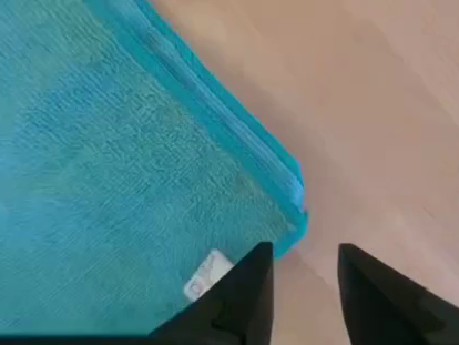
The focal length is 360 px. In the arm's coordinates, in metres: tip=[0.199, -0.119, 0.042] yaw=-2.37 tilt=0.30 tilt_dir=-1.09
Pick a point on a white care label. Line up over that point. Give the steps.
White care label: pixel (216, 265)
Going straight down, the gripper lands at: (291, 234)
Gap right in the image ≈ -0.033 m
Gap up in the image ≈ -0.015 m
Image right, in the arm's axes = (cos(yaw), sin(yaw)) = (cos(-2.37), sin(-2.37)) = (-0.717, -0.697)
Image up, in the arm's axes = (-sin(yaw), cos(yaw)) = (0.697, -0.717)
Move = gap right × image right + gap up × image up = -0.033 × (-0.717, -0.697) + (-0.015) × (0.697, -0.717) = (0.013, 0.034) m
Target = tip + move = (0.199, -0.119) + (0.013, 0.034) = (0.212, -0.085) m
Length of the move = √(0.013² + 0.034²) = 0.036 m
Lined up already (within 0.02 m)? 0.036 ≥ 0.02, so no
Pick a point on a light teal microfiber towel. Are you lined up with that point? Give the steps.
Light teal microfiber towel: pixel (108, 171)
Going straight down, the gripper lands at: (291, 234)
Gap right in the image ≈ -0.078 m
Gap up in the image ≈ 0.027 m
Image right, in the arm's axes = (cos(yaw), sin(yaw)) = (cos(-2.37), sin(-2.37)) = (-0.717, -0.697)
Image up, in the arm's axes = (-sin(yaw), cos(yaw)) = (0.697, -0.717)
Move = gap right × image right + gap up × image up = -0.078 × (-0.717, -0.697) + 0.027 × (0.697, -0.717) = (0.075, 0.035) m
Target = tip + move = (0.199, -0.119) + (0.075, 0.035) = (0.274, -0.084) m
Length of the move = √(0.075² + 0.035²) = 0.083 m
Lined up (within 0.02 m)? 0.083 ≥ 0.02, so no
